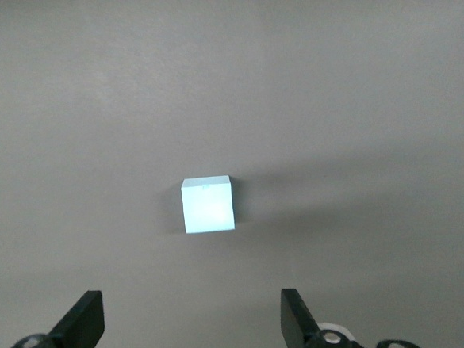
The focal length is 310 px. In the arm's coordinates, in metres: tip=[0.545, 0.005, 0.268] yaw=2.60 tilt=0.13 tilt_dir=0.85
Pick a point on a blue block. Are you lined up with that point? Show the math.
Blue block: at (207, 201)
Going straight down, the gripper lands at: (207, 208)
Offset right in the image ≈ 0.000 m
Offset up in the image ≈ 0.008 m
Image right, in the arm's axes = (cos(yaw), sin(yaw)) = (cos(2.60), sin(2.60)) = (-0.857, 0.516)
Image up, in the arm's axes = (-sin(yaw), cos(yaw)) = (-0.516, -0.857)
Move = offset right × image right + offset up × image up = 0.000 × (-0.857, 0.516) + 0.008 × (-0.516, -0.857) = (-0.004, -0.007) m
New position = tip + move = (0.545, 0.005) + (-0.004, -0.007) = (0.541, -0.002) m
Distance to move = √((-0.004)² + (-0.007)²) = 0.008 m
Lined up (within 0.02 m)? 0.008 < 0.02, so yes
